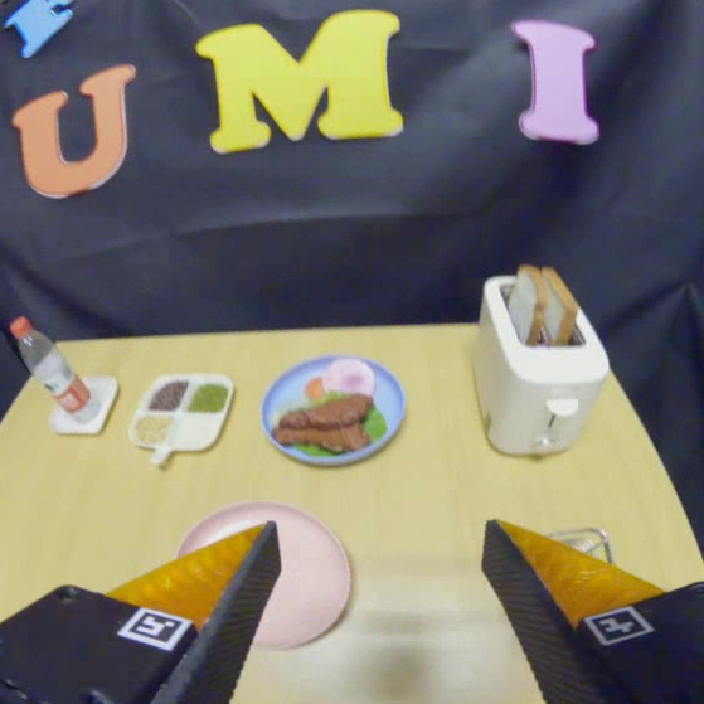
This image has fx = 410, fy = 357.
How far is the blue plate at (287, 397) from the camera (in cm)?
59.3
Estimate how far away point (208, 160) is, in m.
0.60
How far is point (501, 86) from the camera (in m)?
0.54
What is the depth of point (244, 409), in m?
0.59
